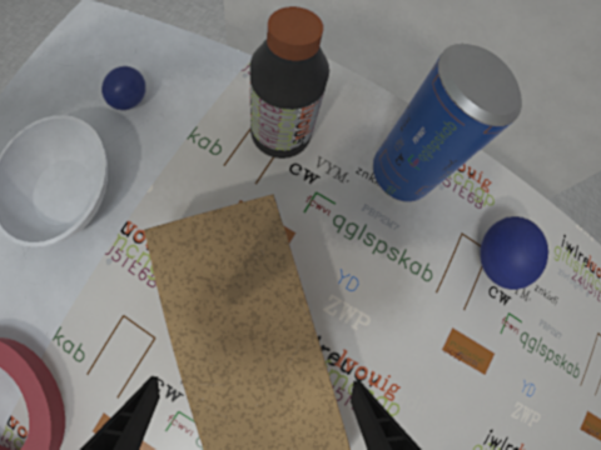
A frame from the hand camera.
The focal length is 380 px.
- What distance is the point at [25, 45] from the camera at? In metres, please.
- 1.226 metres
- Quick check: how far is the bowl near [48, 181] from the can near [447, 121]? In metres, please.
- 0.293 metres
- How far back from the lens is the can near [447, 121]? In metres, please.
- 0.188 metres
- Find the depth of the bottle near [287, 83]. In metres, please.
- 0.207 metres
- How far is the point at [435, 146] from me, looking through this camera? In metres, please.
- 0.211 metres
- Please tell me the depth of the ball near [513, 253] as seen from the camera. In metres, please.
- 0.245 metres
- How far away from the viewer does the box near [244, 331] sit? In metres, please.
- 0.207 metres
